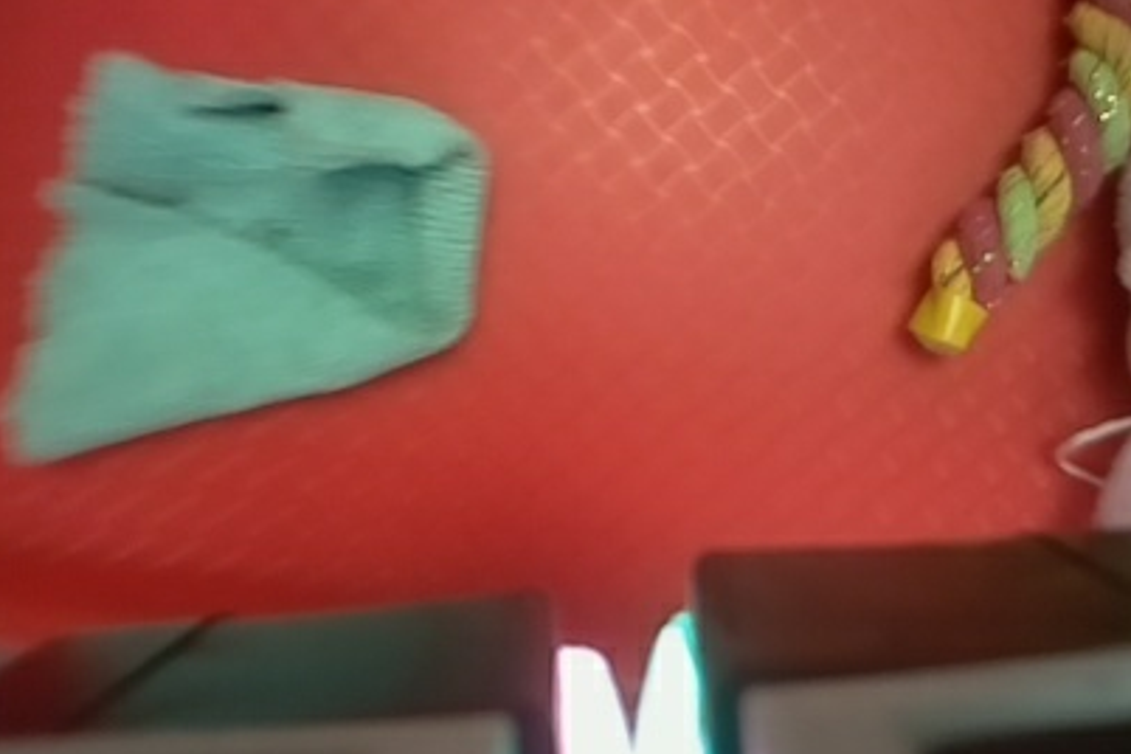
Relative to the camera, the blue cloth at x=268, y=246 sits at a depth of 19.4 centimeters.
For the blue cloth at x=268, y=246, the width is 9.5 centimeters.
